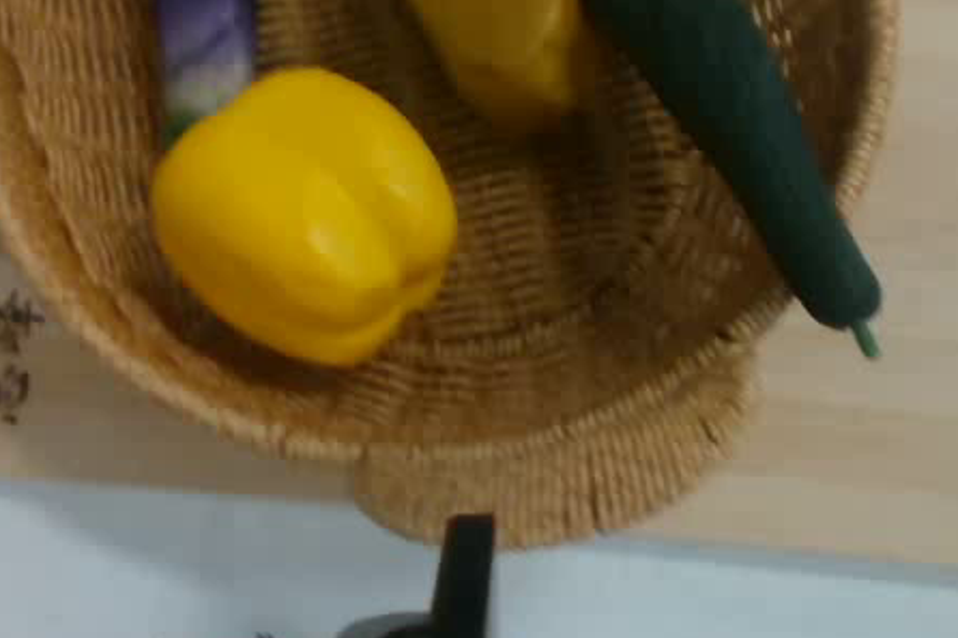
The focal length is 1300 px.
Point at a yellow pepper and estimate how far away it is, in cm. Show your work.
Position in the image: (299, 205)
Endpoints: (213, 113), (404, 317)
Span in the image = sqrt((404 - 213)**2 + (317 - 113)**2) = 279 px
Actual span ~ 7.7 cm
Depth = focal length * actual span / span in the image = 1300 * 7.7 / 279 = 35.9 cm
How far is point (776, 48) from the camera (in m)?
0.40
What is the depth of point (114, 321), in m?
0.36
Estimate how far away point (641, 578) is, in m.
0.40
